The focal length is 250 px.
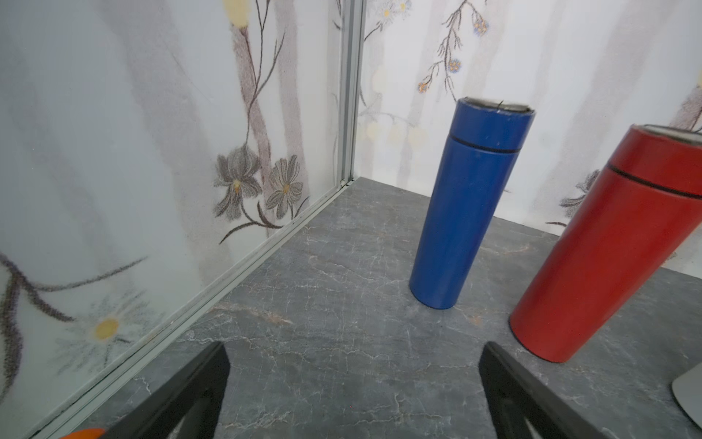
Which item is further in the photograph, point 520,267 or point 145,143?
point 520,267

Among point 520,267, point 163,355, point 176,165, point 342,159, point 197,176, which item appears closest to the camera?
point 163,355

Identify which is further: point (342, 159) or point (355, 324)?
point (342, 159)

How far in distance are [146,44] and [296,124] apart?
0.222 metres

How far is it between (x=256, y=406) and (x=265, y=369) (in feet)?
0.093

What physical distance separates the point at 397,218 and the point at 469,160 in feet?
0.831

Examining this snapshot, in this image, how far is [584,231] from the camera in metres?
0.202

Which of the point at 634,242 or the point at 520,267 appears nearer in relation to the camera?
the point at 634,242

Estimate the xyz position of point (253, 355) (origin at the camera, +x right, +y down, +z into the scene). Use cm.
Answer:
(-10.0, 12.6, 23.8)

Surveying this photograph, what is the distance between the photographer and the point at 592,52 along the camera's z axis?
36.8 centimetres

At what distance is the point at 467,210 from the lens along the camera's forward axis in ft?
0.722

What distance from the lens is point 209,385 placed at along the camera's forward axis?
0.081 m

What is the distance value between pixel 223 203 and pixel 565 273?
39.0cm

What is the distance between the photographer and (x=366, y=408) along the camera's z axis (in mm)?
211

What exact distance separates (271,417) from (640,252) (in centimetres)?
30.2

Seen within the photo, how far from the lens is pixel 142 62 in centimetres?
22.1

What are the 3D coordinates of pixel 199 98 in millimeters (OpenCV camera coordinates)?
(-176, -124, 273)

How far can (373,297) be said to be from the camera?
0.989 ft

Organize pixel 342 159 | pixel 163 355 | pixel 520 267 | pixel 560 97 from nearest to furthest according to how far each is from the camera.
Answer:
pixel 163 355, pixel 520 267, pixel 560 97, pixel 342 159

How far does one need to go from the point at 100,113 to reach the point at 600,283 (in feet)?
1.416

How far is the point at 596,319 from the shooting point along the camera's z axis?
211 millimetres

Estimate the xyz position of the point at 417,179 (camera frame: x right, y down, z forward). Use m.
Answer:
(0.138, -0.079, 0.554)

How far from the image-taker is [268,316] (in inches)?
10.71
